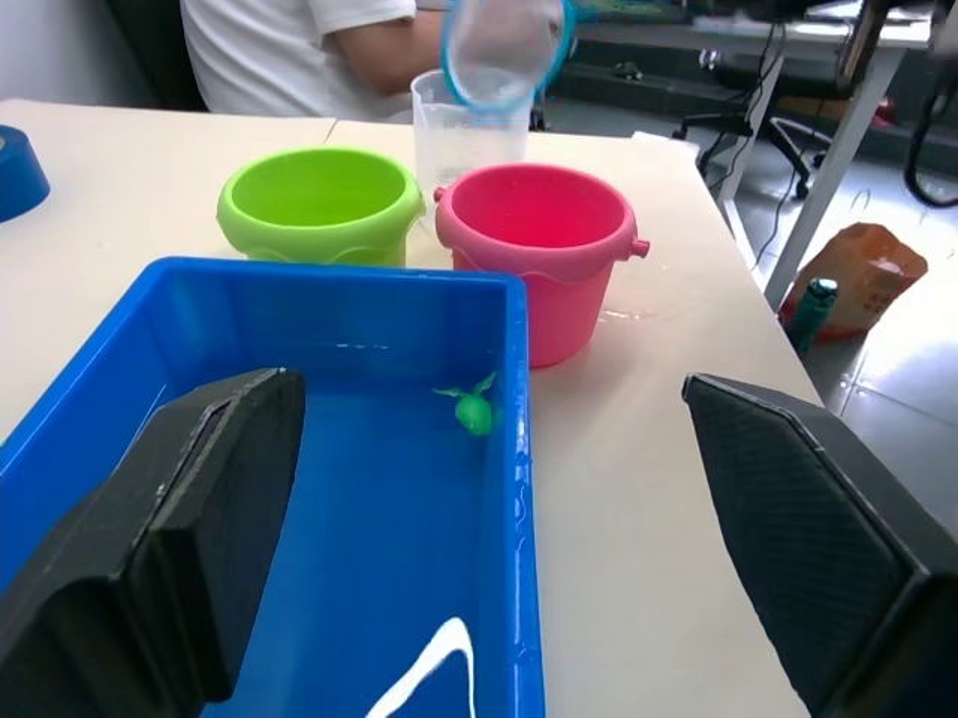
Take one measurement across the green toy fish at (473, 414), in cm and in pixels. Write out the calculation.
Actual span ≈ 2.4 cm
Endpoints: (467, 392), (479, 436)
Span in pixels = √((479 − 467)² + (436 − 392)²) = 46 px
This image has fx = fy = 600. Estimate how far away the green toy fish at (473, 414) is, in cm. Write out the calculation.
Distance from the camera = focal length × actual span / span in pixels = 600 × 2.4 / 46 = 31.3 cm
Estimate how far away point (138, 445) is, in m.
0.065
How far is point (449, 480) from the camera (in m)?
0.276
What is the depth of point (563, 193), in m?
0.385
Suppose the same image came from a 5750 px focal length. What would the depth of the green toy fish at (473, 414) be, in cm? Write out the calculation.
Distance from the camera = focal length × actual span / span in pixels = 5750 × 2.4 / 46 = 300.0 cm
